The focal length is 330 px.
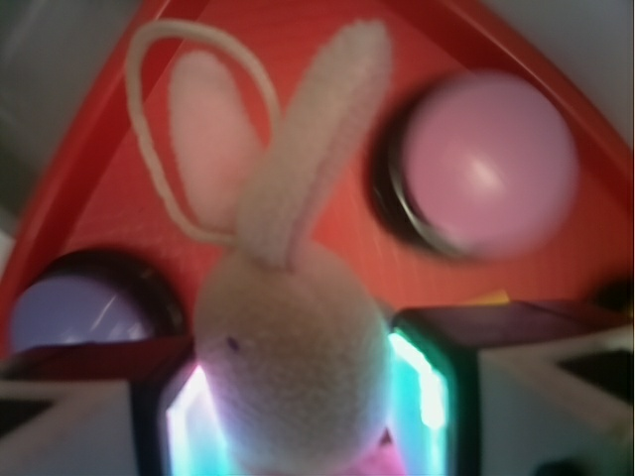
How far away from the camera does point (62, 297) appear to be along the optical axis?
0.14 meters

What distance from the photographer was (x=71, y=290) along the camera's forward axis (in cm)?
14.3

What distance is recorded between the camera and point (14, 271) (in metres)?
0.15
